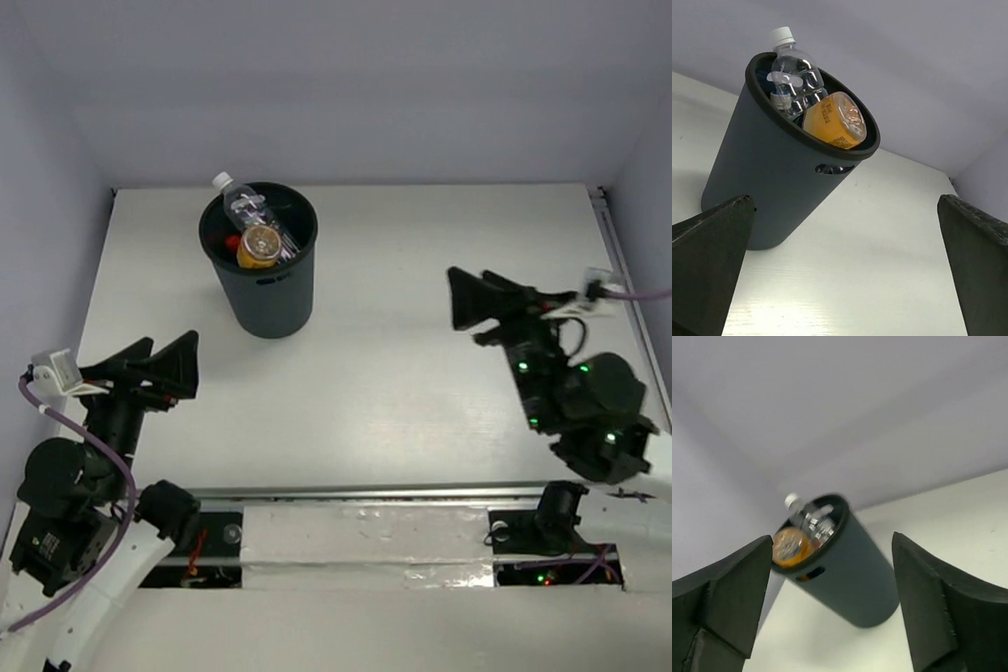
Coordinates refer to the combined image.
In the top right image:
**Question:** How far off is the bin near column 779, row 185 from the hand's fingertips? I need it in centimetres. Roughly is fine.
**Answer:** 23 centimeters

